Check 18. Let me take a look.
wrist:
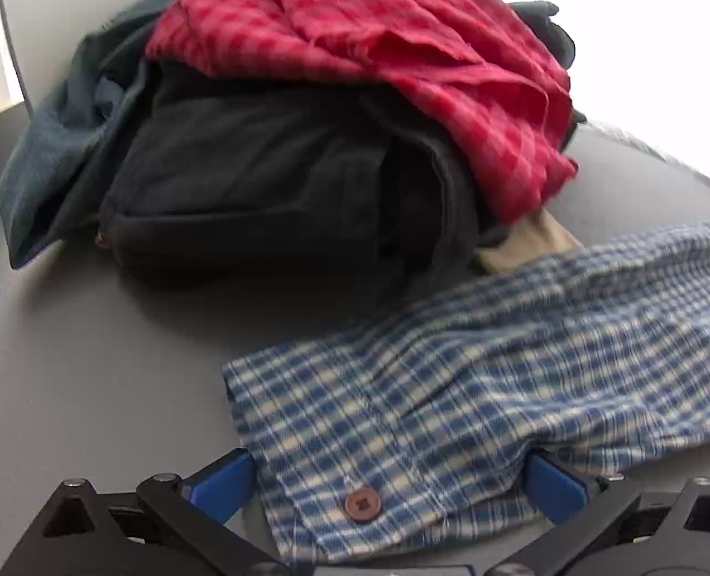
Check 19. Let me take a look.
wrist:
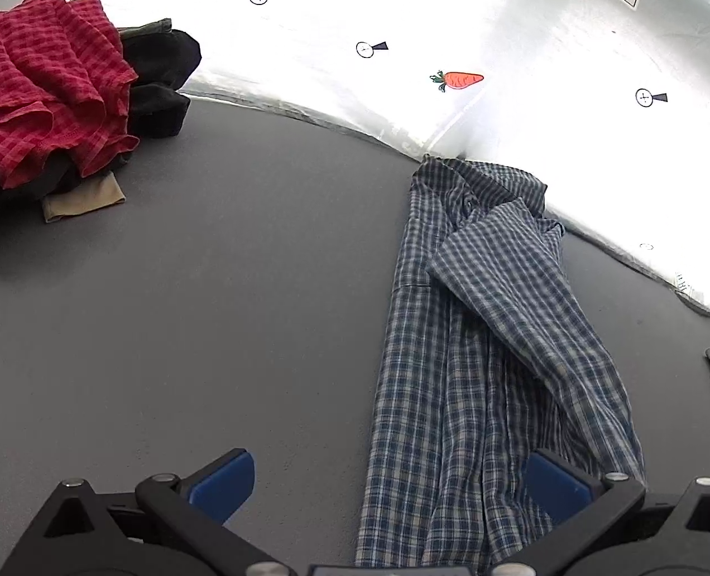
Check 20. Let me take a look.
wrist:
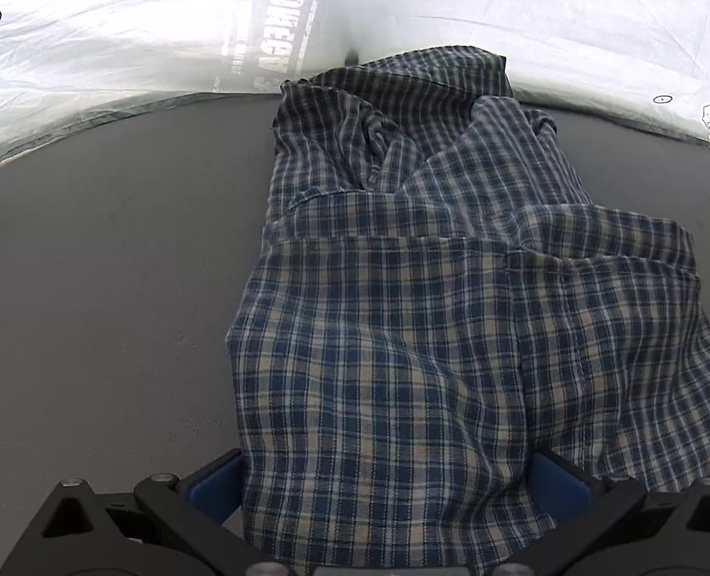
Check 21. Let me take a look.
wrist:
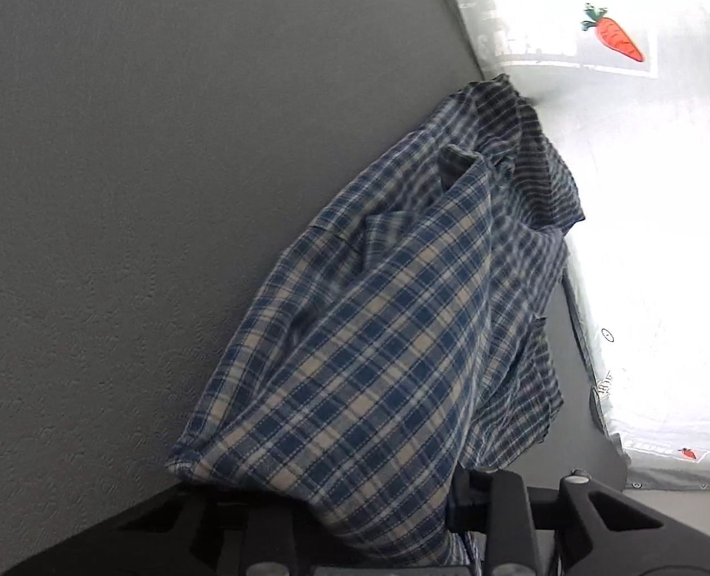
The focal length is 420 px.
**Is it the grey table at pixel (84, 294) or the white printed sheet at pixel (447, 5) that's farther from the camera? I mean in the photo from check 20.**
The white printed sheet.

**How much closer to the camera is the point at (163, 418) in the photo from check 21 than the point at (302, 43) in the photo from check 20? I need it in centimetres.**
21.7 cm.

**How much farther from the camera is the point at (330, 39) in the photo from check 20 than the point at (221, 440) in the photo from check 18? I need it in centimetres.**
18.7 cm.

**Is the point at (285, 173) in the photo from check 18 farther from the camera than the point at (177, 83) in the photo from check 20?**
No.

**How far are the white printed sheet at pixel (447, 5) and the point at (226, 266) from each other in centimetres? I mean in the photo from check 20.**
~30.3 cm.

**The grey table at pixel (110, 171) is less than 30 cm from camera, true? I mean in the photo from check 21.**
Yes.

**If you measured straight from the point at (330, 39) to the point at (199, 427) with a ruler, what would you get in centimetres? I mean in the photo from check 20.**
~35.2 cm.

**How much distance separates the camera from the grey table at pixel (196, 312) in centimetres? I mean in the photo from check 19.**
~30.3 cm.

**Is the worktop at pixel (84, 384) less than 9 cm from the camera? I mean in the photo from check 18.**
No.

